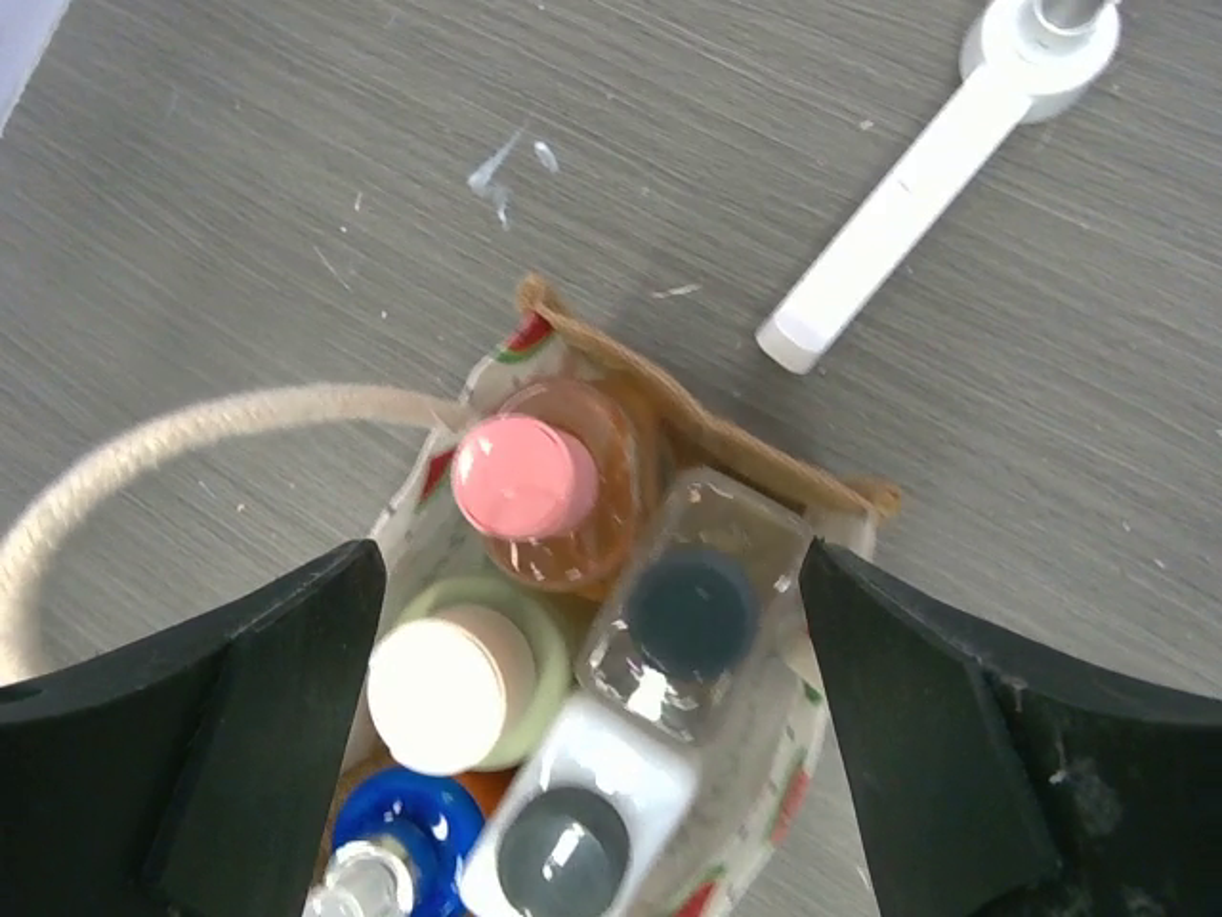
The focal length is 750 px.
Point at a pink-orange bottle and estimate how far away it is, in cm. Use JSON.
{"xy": [554, 478], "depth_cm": 18.0}
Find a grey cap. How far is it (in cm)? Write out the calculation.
Pixel: (566, 849)
Endpoints: (497, 851), (629, 851)
Size in pixels = 629 - 497 = 132 px
Physical size ≈ 3.5 cm
Depth = focal length × physical size / size in pixels = 750 × 3.5 / 132 = 19.9 cm
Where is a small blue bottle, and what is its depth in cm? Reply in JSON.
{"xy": [409, 826], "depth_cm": 24.4}
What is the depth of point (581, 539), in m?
0.210
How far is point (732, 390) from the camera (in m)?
0.374
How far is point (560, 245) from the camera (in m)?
0.395
